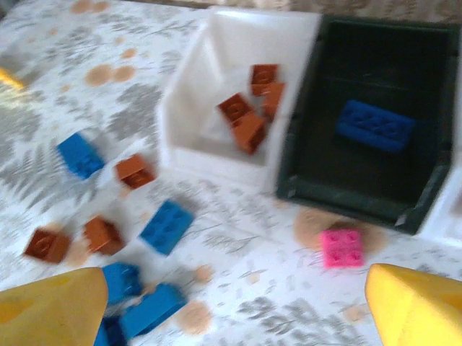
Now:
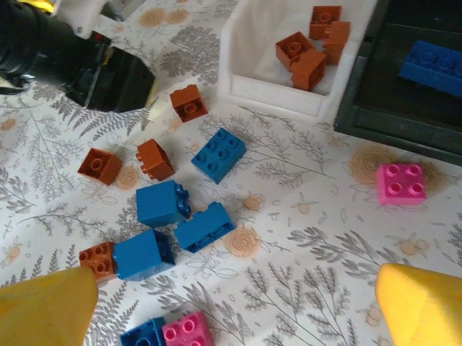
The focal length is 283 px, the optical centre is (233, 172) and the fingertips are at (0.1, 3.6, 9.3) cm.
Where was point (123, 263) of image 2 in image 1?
out of view
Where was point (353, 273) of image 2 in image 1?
[303, 344]
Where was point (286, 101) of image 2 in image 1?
[228, 170]
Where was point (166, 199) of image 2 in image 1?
[113, 284]
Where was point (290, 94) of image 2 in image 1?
[230, 164]
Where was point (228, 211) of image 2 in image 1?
[179, 285]
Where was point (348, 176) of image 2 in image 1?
[293, 241]
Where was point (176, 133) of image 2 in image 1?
[125, 202]
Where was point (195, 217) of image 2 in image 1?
[143, 301]
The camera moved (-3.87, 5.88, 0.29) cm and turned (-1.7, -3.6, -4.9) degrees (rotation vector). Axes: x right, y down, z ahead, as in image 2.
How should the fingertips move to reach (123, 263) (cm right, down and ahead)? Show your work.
Match in image 1: out of view, so can't triangulate
Estimated depth ≈ 24.1 cm
Right of the camera = (x − centre x) × depth / focal length = (123 − 233) × 24.1 / 283 = -9.4 cm
Down from the camera = (y − centre y) × depth / focal length = (263 − 172) × 24.1 / 283 = 7.7 cm
From the fingertips = (right, down, depth) − fingertips = (-9.4, 7.7, 24.1) − (0.1, 3.6, 9.3) = (-9.5, 4.1, 14.8) cm
Between the fingers? no
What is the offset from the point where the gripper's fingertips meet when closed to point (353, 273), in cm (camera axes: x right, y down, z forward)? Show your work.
Match in image 1: (303, 344)
Lens distortion: small
With the camera's turn undone = (303, 344) rotated by (1.7, 3.6, 4.9) degrees = (306, 341)
Shift in y = 341 − 273 = 68 px
Pixels from centre = 341 − 172 = 169 px
Depth = (focal length × move down − pixels from centre × move ahead) / shift = (283 × 5.88 − 169 × 0.29) / 68 = (1664.04 − 49.01) / 68 = 1615.03 / 68 = 23.8 cm
Right of the camera ≈ 10.2 cm
Down from the camera ≈ 8.5 cm
From the fingertips = (right, down, depth) − fingertips = (10.2, 8.5, 23.8) − (0.1, 3.6, 9.3) = (10.1, 4.9, 14.5) cm
Between the fingers? no
